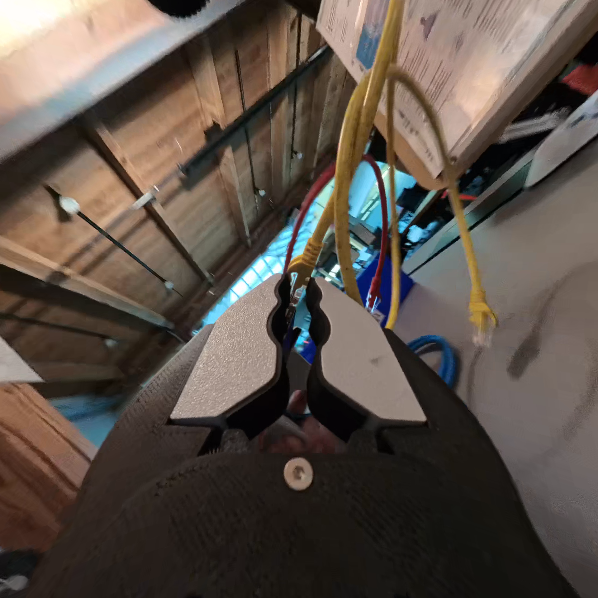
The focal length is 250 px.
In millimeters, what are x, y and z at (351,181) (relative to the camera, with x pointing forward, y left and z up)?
(107, -22, 50)

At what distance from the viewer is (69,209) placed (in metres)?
2.28

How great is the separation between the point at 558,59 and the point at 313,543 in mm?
391

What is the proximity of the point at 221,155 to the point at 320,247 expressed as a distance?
4.14m

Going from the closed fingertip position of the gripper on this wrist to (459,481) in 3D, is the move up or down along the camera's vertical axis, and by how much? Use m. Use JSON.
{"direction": "down", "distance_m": 0.046}

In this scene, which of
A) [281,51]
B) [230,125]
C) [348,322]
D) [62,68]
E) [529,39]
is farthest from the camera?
[281,51]

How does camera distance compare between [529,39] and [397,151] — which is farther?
[397,151]

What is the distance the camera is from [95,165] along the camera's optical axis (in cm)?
243.1

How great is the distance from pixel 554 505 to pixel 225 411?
5.41 inches

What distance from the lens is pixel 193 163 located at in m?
2.85

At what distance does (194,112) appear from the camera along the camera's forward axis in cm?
293.8

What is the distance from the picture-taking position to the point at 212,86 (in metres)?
2.62

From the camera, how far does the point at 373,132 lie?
1.69m

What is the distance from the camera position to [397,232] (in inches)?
7.76

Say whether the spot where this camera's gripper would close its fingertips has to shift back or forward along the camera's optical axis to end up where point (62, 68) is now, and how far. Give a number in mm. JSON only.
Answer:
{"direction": "forward", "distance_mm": 1291}

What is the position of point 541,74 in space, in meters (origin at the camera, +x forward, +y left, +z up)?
(0.237, -0.229, 0.212)

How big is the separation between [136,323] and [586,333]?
541.5cm

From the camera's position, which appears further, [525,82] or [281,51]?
[281,51]

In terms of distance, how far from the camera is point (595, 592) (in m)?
0.08

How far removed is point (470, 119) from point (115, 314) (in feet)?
15.92

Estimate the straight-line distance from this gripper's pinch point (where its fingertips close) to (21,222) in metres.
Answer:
3.29

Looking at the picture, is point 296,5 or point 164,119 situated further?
point 164,119

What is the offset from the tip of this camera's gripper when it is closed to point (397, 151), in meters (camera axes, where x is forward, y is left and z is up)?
(0.280, -0.166, 0.241)

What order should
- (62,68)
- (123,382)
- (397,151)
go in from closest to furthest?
1. (397,151)
2. (62,68)
3. (123,382)

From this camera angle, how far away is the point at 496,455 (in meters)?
0.06

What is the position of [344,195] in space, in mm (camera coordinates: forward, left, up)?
(107, -19, 44)

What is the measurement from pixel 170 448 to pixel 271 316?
53 millimetres
